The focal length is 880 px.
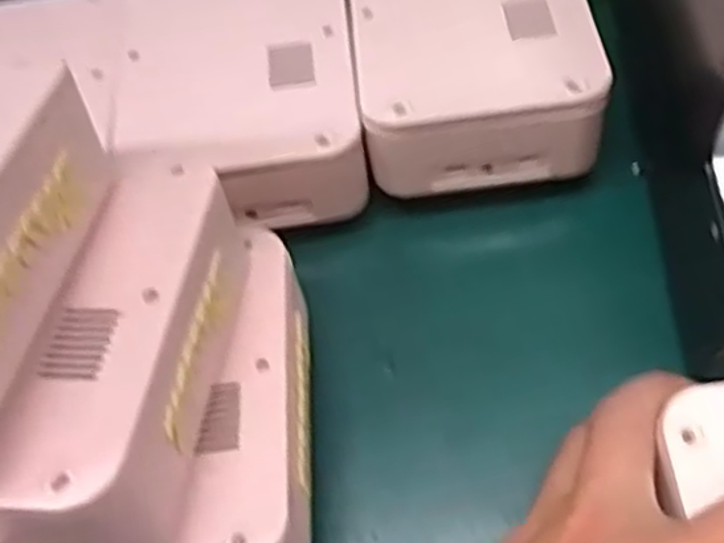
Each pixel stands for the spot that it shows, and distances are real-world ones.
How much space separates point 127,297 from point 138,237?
22 mm

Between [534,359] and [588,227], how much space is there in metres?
0.06

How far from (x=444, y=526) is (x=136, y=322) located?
0.14 metres

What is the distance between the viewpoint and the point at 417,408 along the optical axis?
0.35m

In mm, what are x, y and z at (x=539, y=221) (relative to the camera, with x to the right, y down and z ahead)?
(78, -22, 380)

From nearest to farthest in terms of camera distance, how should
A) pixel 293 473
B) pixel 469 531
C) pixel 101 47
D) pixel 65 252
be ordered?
pixel 65 252, pixel 293 473, pixel 469 531, pixel 101 47

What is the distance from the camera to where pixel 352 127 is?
339mm

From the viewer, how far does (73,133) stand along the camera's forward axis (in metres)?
0.27

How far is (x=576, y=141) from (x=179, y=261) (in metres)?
0.17

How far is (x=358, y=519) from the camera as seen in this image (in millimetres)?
337

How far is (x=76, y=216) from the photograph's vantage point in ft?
0.86

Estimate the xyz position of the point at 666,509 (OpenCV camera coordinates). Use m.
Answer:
(0.094, 0.073, 0.270)

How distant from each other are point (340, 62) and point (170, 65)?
0.235 ft

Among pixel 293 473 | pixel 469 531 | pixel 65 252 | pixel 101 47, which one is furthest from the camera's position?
pixel 101 47

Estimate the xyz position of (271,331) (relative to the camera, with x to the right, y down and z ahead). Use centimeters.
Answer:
(-3.2, 2.1, 31.7)

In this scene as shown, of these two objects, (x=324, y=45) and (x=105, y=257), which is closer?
(x=105, y=257)

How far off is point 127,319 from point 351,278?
12.9 centimetres

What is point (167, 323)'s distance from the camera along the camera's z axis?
0.26 metres

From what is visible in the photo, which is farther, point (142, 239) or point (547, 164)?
point (547, 164)

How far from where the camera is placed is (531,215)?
0.38m

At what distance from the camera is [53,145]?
0.26 m

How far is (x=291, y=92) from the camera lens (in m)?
0.35

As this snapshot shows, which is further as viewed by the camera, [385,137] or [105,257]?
[385,137]
